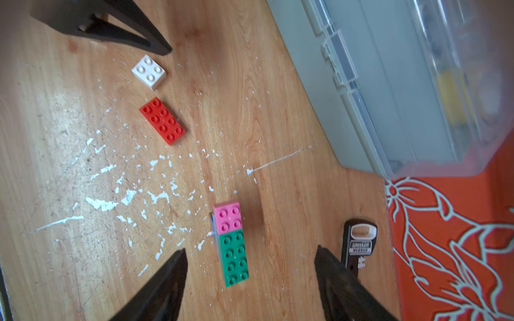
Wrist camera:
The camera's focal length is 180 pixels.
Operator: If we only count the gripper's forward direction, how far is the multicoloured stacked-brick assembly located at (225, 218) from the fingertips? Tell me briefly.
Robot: Estimated 0.106 m.
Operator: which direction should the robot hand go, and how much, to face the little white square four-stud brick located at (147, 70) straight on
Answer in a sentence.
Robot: You'd go 0.158 m to the left and 0.075 m up.
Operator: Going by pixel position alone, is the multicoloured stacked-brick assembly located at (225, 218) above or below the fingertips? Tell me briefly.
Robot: In the frame, the multicoloured stacked-brick assembly located at (225, 218) is above the fingertips.
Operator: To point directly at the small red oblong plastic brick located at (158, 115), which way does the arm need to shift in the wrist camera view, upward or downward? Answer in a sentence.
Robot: Move the hand up.
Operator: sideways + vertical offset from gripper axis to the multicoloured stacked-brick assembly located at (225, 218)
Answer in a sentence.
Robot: To line the gripper up with the multicoloured stacked-brick assembly located at (225, 218) in its own frame, it should move 0.034 m to the left and 0.078 m down.
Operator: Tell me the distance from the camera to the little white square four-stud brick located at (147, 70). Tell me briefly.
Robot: 0.268 m, roughly.
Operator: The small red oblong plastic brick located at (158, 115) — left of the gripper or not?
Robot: Yes
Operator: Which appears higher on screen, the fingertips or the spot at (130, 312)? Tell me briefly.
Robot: The fingertips are higher in the photo.
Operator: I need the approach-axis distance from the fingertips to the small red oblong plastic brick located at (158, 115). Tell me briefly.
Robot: Looks like 0.205 m.
